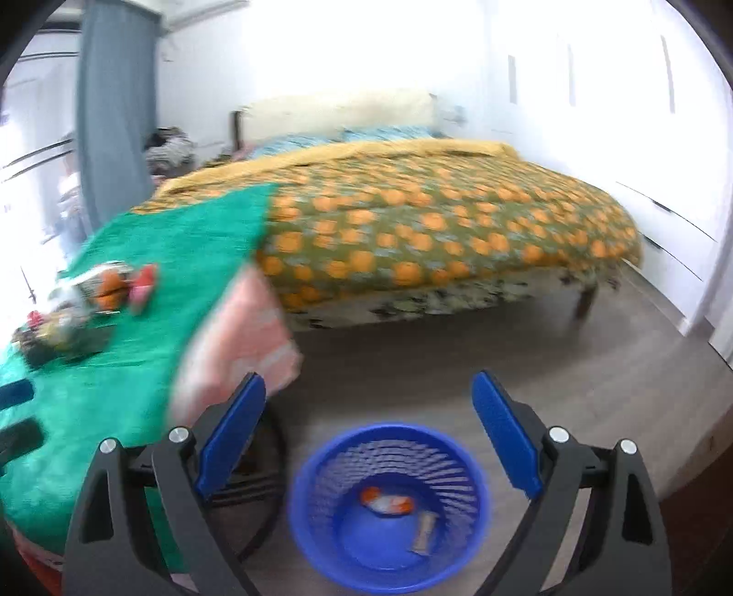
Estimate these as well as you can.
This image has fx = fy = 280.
Query: Quick one: depth of the orange-patterned cover near 435,229?
Options: 14.6 inches | 21.8 inches
Result: 21.8 inches
Query: Say which is more distant from the camera: the pale stick wrapper near 423,532 or the pink cloth near 242,339.
Options: the pink cloth | the pale stick wrapper
Result: the pale stick wrapper
Query: I'd like the distance from the camera to the orange-white wrapper near 387,502.
Options: 18.4 inches | 26.3 inches
Result: 18.4 inches
Query: Is it the case that the spot at pixel 363,446 is closer to the camera than the spot at pixel 257,206?
Options: Yes | No
Result: Yes
Query: How far does the camera sit from the spot at pixel 272,331?
Options: 38.0 inches | 10.0 inches | 19.5 inches
Result: 19.5 inches
Query: I want to know how far the spot at pixel 560,370 is from the camera.
Options: 15.3 inches | 28.1 inches
Result: 28.1 inches
Query: Report the depth value at the spot at pixel 523,417.
Options: 3.0 inches | 1.5 inches | 2.1 inches
Result: 3.0 inches
Query: What's the distance from my viewpoint to the spot at pixel 247,81?
Options: 67.8 inches | 141.2 inches
Result: 67.8 inches
